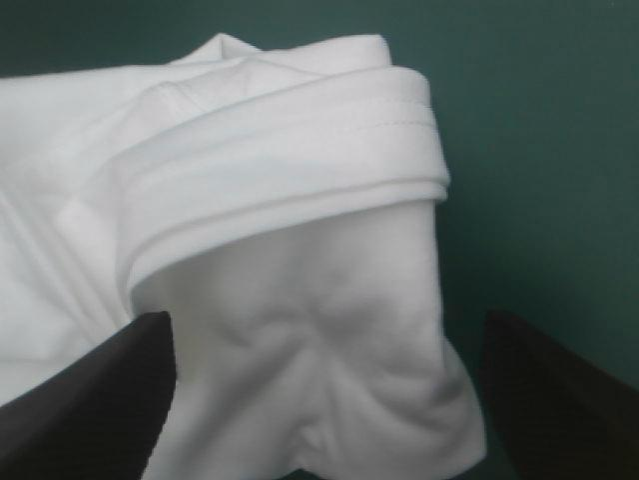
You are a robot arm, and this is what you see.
range point (x=637, y=231) to the T-shirt at (x=291, y=210): 107 mm
the T-shirt at (x=291, y=210) observed depth: 136 mm
point (x=635, y=323) depth from viewpoint: 153 mm
distant one of point (x=553, y=278), point (x=550, y=437): point (x=553, y=278)
point (x=246, y=271) distance from lens: 144 mm
point (x=227, y=274) observed depth: 145 mm
estimated depth of point (x=637, y=231): 153 mm
point (x=246, y=271) → point (x=613, y=301) length: 114 mm
